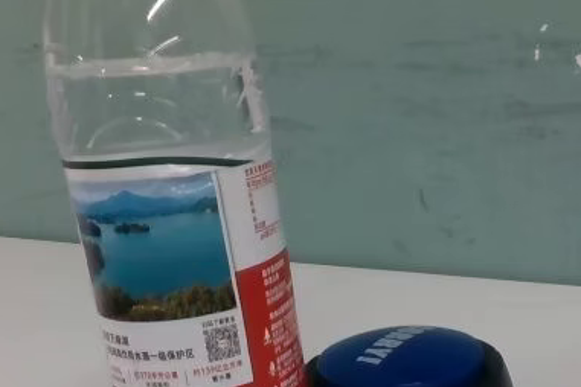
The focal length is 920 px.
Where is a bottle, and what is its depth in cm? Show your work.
Location: (154, 89)
Opposite edges: (84, 251), (279, 221)
Size in the image = sqrt((279 - 84)**2 + (251 - 221)**2) = 197 px
True size ~ 5.9 cm
Depth = focal length * true size / size in the image = 920 * 5.9 / 197 = 27.6 cm
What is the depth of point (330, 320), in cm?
52.3
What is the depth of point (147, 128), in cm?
25.8
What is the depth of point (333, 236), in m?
0.632
